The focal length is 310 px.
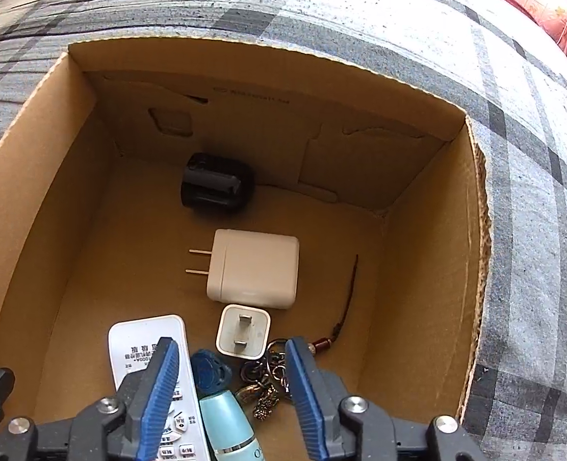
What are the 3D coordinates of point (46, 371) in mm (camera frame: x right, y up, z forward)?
(-160, -95, 154)

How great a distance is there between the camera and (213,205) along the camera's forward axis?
0.622 feet

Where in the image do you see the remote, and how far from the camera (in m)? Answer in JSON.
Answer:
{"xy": [191, 436], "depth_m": 0.140}

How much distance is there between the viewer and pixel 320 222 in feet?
0.704

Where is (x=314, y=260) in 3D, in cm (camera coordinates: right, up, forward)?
(2.1, -2.0, 20.5)

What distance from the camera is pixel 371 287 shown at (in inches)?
7.98

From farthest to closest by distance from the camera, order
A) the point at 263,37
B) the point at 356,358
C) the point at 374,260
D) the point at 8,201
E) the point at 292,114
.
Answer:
the point at 263,37, the point at 374,260, the point at 356,358, the point at 292,114, the point at 8,201

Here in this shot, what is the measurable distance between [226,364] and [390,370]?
94 mm

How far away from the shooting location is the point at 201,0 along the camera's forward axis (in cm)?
30.8

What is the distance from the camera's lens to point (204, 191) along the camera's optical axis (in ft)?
0.609

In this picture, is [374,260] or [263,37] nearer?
[374,260]

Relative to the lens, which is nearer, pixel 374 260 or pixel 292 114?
pixel 292 114

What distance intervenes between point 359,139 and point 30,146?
0.557 ft

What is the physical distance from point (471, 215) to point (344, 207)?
4.54 inches

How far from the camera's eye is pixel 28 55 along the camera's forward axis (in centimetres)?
26.9

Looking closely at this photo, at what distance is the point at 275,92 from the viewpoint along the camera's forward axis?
5.67 inches

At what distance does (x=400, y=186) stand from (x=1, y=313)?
242 millimetres

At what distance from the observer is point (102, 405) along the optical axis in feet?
0.208
